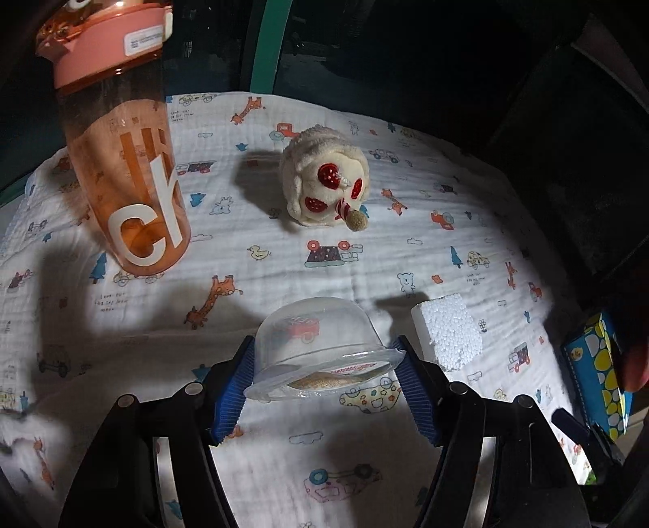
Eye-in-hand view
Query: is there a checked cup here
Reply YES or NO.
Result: NO.
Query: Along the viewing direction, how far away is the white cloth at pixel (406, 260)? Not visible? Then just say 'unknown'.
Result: The white cloth at pixel (406, 260) sits about 0.248 m away.
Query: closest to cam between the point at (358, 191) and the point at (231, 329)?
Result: The point at (231, 329), by the look of it.
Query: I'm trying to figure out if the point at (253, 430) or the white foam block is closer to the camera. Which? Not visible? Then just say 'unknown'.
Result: Going with the point at (253, 430).
